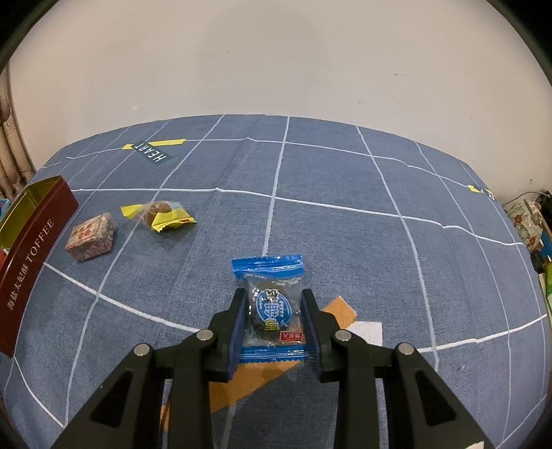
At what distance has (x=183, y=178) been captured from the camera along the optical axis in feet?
0.709

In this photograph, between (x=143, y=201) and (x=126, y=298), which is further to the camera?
(x=143, y=201)

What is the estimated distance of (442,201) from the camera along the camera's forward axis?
0.204 metres

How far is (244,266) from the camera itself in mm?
122

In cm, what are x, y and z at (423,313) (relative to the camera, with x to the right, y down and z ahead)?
(11.0, 5.4, 11.8)

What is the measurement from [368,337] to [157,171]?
27.9 centimetres

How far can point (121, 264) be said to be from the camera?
14.2 centimetres

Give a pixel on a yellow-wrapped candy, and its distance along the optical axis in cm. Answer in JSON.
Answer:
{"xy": [161, 214], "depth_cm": 14.7}

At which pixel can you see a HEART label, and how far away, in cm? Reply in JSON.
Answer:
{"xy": [151, 154], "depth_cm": 26.6}

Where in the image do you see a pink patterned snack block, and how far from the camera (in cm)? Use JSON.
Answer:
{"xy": [90, 237], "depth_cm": 13.0}

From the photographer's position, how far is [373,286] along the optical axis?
0.134 m

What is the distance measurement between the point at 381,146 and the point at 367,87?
0.120 metres

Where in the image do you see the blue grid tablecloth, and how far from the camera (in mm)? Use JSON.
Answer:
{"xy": [344, 225], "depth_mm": 173}

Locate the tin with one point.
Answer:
[31,249]

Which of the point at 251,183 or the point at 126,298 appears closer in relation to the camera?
the point at 126,298

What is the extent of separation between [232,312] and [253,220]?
0.096 meters

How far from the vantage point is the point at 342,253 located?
15.3 centimetres

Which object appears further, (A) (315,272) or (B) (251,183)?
(B) (251,183)

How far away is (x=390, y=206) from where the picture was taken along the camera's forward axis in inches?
7.50

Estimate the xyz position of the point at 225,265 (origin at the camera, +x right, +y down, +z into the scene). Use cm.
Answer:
(-3.3, 1.9, 14.6)

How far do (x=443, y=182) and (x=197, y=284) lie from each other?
13.82 inches

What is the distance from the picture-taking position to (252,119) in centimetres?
33.6
